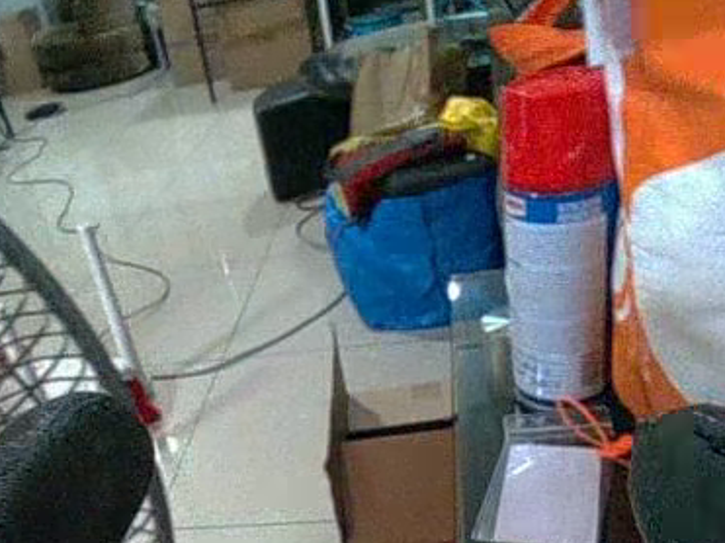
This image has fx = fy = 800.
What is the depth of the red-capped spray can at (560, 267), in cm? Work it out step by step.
Real size ≈ 19.7 cm
Edges: (557, 69), (563, 395)
Apparent size = √((563 − 557)² + (395 − 69)²) = 326 px
Distance = focal length × real size ÷ apparent size = 800 × 19.7 ÷ 326 = 48.3 cm
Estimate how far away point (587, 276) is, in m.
0.47
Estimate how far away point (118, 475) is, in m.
0.09
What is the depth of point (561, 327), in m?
0.48
